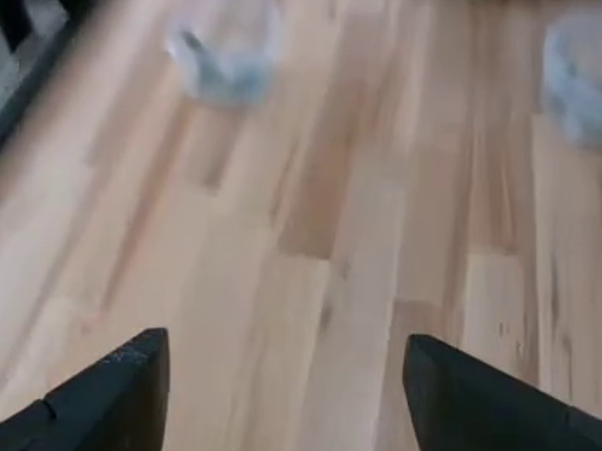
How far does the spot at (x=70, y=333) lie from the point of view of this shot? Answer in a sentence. The spot at (x=70, y=333) is at a depth of 34.9cm.
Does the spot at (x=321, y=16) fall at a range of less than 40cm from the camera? no
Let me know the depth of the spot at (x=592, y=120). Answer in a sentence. The spot at (x=592, y=120) sits 43.7cm from the camera.
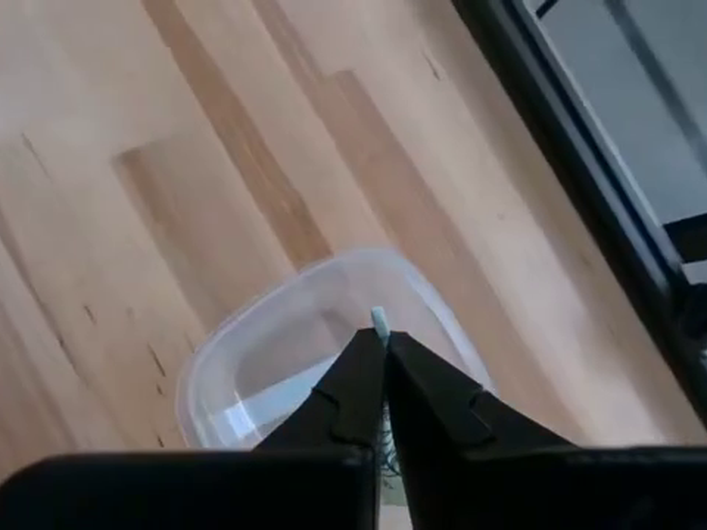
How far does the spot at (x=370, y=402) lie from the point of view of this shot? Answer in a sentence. The spot at (x=370, y=402) is at a depth of 7.1cm.
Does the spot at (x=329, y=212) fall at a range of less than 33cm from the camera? yes
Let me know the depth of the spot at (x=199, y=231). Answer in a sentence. The spot at (x=199, y=231) sits 19.0cm from the camera.
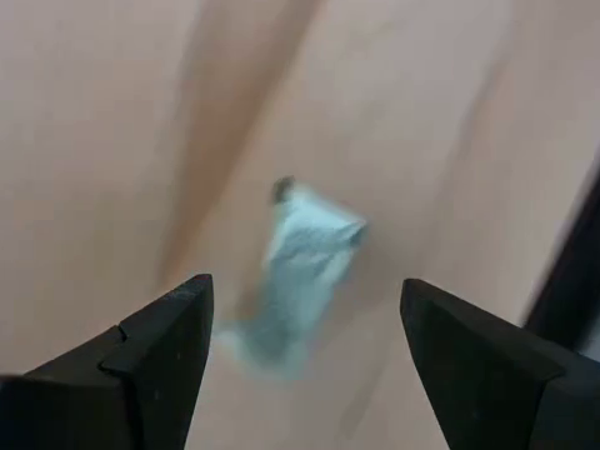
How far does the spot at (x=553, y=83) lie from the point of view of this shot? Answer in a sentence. The spot at (x=553, y=83) is at a depth of 14.2cm.
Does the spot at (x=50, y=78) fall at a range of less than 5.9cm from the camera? no
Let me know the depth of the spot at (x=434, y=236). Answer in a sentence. The spot at (x=434, y=236) sits 14.1cm from the camera.
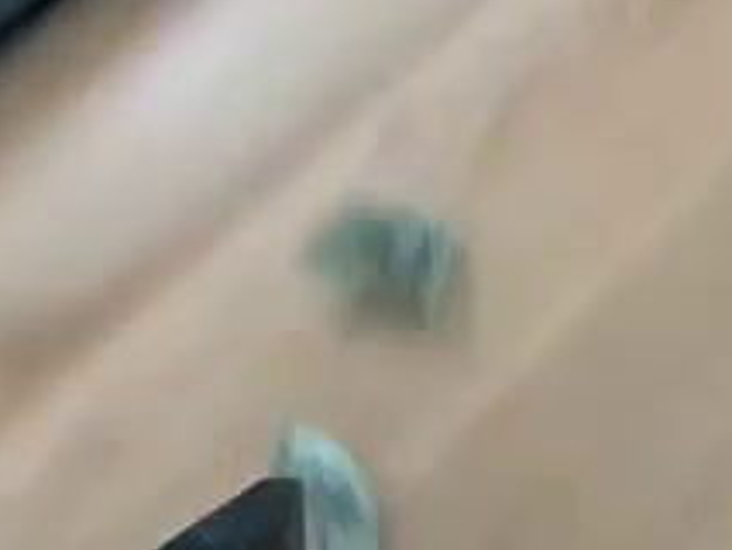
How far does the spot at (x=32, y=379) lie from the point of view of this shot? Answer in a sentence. The spot at (x=32, y=379) is at a depth of 30.1cm.
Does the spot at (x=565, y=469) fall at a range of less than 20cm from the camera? no
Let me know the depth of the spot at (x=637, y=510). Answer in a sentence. The spot at (x=637, y=510) sits 25.9cm from the camera.
